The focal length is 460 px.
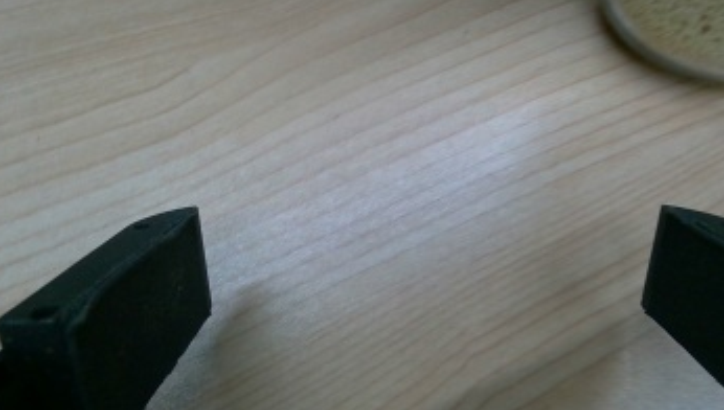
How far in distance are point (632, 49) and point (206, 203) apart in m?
0.174

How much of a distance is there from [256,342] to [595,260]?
106 millimetres

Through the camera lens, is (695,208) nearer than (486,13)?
Yes

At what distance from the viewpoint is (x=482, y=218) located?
146 millimetres

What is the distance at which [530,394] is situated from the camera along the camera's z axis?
0.123 meters

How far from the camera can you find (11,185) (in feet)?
0.522

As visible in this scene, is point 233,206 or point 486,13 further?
point 486,13

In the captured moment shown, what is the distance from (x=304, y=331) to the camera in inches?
5.26

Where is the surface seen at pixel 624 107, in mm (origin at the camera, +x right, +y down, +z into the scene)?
(97, -36, 163)

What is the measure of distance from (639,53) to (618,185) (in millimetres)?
64

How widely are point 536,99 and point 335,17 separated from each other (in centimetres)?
8.8

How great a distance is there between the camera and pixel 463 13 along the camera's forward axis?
0.187 meters

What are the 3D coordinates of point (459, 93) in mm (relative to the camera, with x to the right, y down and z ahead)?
(37, -42, 169)

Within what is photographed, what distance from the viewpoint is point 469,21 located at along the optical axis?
0.185m

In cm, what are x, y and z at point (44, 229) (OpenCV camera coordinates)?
(-10.3, 0.8, 15.1)

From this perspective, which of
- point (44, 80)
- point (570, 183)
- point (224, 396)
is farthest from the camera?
point (44, 80)

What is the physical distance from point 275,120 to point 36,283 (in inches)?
3.58

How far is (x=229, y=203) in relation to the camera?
0.501 feet

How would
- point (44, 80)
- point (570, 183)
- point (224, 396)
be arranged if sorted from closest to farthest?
1. point (224, 396)
2. point (570, 183)
3. point (44, 80)

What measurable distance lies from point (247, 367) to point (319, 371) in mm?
20

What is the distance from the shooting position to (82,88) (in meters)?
0.176

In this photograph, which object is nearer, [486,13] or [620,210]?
[620,210]

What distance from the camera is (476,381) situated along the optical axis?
125mm
